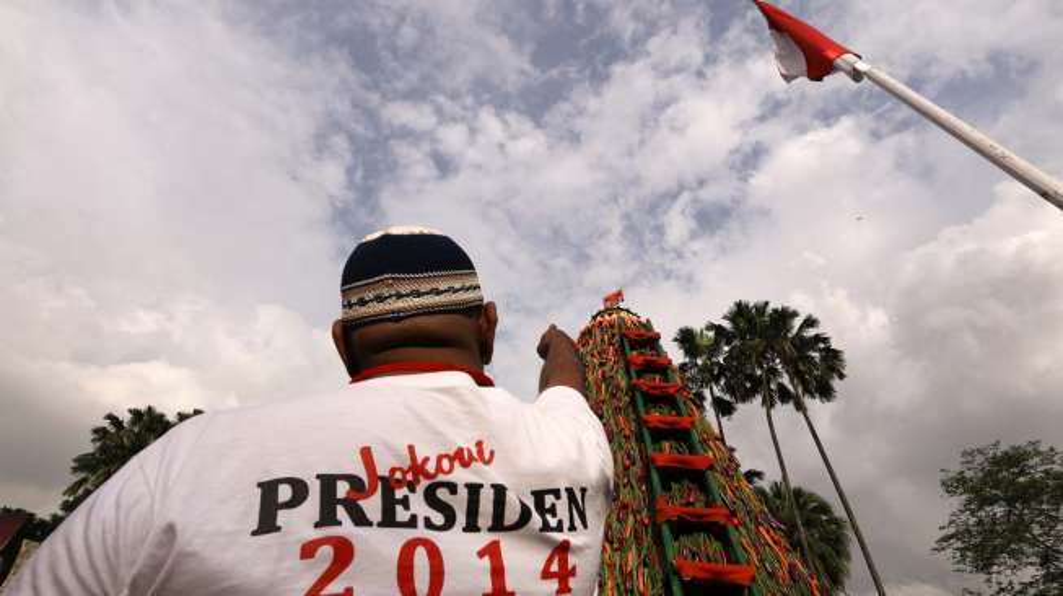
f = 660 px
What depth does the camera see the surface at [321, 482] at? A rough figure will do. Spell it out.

six hundred fifty-seven millimetres

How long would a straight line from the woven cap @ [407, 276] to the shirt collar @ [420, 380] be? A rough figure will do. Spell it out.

one hundred fifty-eight millimetres

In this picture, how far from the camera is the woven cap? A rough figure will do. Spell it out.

eight hundred fifty-eight millimetres

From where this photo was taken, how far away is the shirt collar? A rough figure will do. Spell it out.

seven hundred sixty-six millimetres

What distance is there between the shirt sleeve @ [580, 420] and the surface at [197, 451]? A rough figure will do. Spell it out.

four hundred twenty-five millimetres

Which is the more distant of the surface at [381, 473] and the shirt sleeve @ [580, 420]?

the shirt sleeve @ [580, 420]

